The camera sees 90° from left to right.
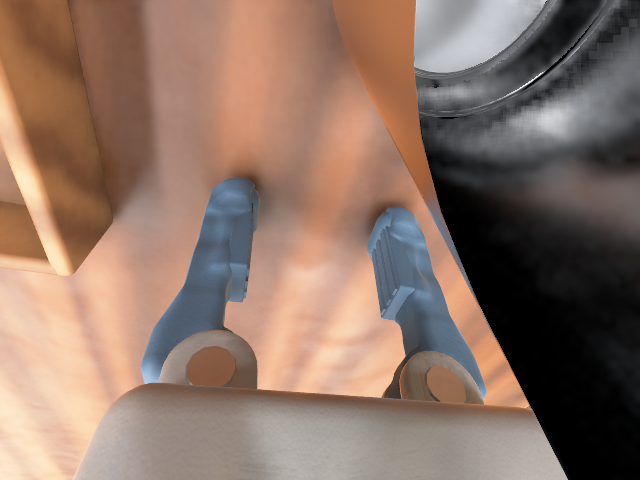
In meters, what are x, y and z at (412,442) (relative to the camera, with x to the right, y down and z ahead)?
(0.013, 0.029, 0.045)

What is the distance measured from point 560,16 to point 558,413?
0.102 meters

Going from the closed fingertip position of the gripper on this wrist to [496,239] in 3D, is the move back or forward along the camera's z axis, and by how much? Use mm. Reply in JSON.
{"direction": "back", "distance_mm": 78}

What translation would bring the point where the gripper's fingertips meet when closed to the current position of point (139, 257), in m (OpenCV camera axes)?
(-0.076, 0.016, 0.013)

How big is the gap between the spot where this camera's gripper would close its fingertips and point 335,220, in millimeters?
9

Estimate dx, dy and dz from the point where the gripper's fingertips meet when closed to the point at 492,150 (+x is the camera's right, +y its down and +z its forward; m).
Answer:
(0.040, -0.012, -0.051)

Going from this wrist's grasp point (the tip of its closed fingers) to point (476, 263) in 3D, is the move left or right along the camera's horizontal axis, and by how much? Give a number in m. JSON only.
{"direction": "right", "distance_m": 0.018}

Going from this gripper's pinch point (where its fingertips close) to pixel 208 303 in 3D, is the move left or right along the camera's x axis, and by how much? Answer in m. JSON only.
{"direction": "left", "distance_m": 0.025}

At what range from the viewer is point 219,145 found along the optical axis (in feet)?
0.346

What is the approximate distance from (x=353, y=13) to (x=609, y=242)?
49 mm

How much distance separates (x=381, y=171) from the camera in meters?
0.114

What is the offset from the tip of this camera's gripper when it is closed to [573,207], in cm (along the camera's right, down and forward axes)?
(4.4, 0.3, -6.9)

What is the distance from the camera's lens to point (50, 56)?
76 mm

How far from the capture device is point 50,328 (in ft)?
0.544

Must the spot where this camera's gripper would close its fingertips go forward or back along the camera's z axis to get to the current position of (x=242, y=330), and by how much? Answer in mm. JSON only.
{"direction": "forward", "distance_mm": 50}

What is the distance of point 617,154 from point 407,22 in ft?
0.213

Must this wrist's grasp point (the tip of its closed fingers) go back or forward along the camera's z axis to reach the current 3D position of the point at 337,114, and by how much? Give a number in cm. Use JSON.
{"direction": "back", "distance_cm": 2.2}

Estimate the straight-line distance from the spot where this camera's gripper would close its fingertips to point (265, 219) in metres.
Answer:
0.020

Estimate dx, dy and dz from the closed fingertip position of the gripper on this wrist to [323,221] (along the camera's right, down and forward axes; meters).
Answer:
(0.003, 0.001, 0.005)

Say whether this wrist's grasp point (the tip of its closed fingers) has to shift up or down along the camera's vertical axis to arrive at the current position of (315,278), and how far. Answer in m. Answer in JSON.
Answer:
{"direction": "down", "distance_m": 0.026}
